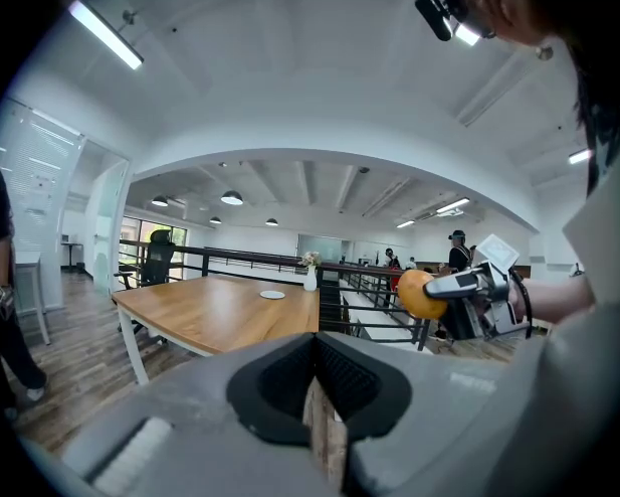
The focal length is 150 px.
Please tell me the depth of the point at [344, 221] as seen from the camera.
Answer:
Approx. 6.3 meters.
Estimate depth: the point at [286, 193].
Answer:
Approx. 5.8 meters.
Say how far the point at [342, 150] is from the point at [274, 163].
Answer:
Approx. 3.2 meters.
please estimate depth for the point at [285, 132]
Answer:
Approx. 1.5 meters.
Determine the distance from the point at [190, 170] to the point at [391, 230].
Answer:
Approx. 8.0 meters.
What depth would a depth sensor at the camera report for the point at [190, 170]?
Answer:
Approx. 3.9 meters.
